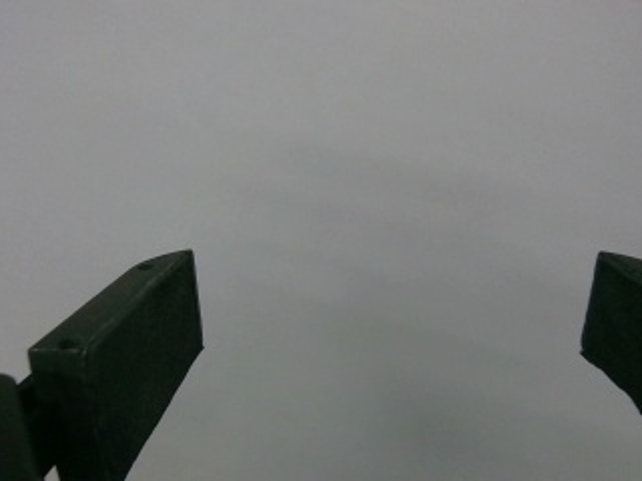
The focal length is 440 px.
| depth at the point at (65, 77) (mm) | 210 |
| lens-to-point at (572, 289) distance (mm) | 157 |
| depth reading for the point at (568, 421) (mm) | 132 |
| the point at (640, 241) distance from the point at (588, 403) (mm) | 78 |
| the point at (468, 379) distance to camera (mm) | 139 |
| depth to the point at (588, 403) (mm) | 135 |
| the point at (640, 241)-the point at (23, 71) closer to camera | point at (640, 241) |
